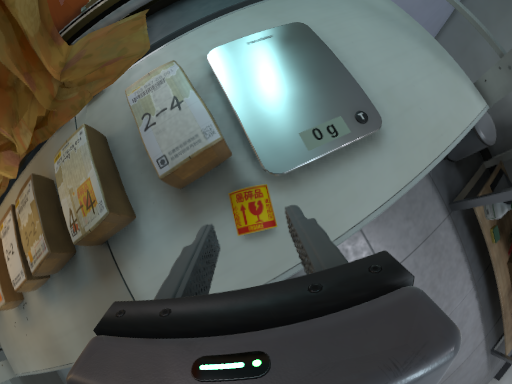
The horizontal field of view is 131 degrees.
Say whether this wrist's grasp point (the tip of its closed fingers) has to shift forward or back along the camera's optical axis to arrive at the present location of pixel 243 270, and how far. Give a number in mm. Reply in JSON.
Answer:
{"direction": "forward", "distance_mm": 60}

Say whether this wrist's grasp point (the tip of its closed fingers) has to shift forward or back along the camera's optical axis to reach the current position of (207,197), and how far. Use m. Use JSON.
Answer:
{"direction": "forward", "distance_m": 0.077}

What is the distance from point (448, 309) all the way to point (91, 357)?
1.70 metres

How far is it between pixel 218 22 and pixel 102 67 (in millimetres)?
226

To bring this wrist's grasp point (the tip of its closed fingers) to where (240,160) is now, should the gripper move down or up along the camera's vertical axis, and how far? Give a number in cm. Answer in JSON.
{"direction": "up", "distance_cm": 6.8}

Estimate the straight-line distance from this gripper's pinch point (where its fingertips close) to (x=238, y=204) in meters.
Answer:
0.07

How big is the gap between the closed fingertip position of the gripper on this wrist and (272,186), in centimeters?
8.6

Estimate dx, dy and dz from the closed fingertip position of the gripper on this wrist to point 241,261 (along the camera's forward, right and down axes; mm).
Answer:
(62, -13, 48)

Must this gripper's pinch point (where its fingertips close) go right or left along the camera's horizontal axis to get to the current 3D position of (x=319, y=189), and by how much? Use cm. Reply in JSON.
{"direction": "right", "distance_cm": 7.7}

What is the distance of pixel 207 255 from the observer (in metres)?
0.14

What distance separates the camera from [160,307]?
0.222ft

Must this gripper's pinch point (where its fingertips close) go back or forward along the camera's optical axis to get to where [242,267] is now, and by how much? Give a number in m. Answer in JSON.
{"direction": "forward", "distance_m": 0.061}

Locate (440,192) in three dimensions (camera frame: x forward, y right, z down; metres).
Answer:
(1.053, 1.136, 0.003)

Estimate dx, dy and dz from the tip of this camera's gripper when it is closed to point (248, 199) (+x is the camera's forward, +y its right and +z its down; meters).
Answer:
(0.065, -0.005, -0.022)

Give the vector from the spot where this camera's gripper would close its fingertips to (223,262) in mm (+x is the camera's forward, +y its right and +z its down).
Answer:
(63, -33, 50)

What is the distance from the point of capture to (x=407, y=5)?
548 mm

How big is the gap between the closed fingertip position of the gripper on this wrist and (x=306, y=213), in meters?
0.09

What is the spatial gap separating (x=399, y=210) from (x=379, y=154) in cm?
103.5

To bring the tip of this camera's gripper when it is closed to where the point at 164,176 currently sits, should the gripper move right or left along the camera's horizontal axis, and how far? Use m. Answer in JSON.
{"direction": "left", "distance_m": 0.088}

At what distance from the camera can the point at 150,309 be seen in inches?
2.63
